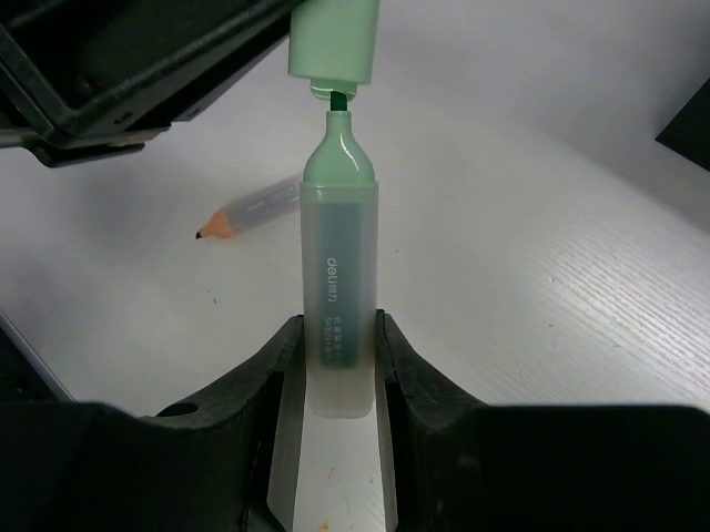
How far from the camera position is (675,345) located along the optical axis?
0.796 feet

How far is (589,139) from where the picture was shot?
273mm

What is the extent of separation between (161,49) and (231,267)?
22.6 centimetres

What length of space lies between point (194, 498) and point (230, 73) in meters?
0.119

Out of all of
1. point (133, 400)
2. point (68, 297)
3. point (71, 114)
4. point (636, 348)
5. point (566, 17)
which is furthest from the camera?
point (68, 297)

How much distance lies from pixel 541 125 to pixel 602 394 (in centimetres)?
16.9

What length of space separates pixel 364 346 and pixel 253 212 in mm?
199

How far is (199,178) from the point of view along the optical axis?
1.109 feet

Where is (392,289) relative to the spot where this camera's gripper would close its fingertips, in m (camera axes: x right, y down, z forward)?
(0.028, -0.006, 0.137)

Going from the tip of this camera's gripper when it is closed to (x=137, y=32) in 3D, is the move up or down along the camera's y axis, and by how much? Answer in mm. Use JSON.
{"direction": "up", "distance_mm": 74}

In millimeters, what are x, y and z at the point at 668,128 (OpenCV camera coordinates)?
(178, -81, 247)

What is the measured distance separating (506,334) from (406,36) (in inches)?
8.74

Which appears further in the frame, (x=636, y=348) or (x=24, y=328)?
(x=24, y=328)

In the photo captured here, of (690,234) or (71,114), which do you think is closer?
(71,114)

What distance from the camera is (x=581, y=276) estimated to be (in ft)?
0.854

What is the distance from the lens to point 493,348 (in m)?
0.265

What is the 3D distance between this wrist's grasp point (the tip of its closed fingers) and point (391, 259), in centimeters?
14.6

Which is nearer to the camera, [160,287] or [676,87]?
[676,87]

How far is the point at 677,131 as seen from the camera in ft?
0.800

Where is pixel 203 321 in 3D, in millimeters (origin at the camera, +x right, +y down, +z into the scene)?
(-111, 38, 316)

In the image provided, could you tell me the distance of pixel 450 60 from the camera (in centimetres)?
30.5

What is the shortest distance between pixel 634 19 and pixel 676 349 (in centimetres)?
20.9

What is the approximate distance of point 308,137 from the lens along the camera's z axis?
0.321 m

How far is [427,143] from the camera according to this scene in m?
0.298

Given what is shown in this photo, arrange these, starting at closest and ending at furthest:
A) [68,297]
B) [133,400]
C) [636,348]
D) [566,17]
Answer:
[636,348]
[566,17]
[133,400]
[68,297]

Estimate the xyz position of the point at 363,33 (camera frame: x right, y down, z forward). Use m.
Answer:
(0.002, -0.062, 0.115)

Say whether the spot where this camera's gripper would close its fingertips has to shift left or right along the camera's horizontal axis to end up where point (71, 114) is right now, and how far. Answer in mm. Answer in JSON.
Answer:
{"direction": "left", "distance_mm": 57}
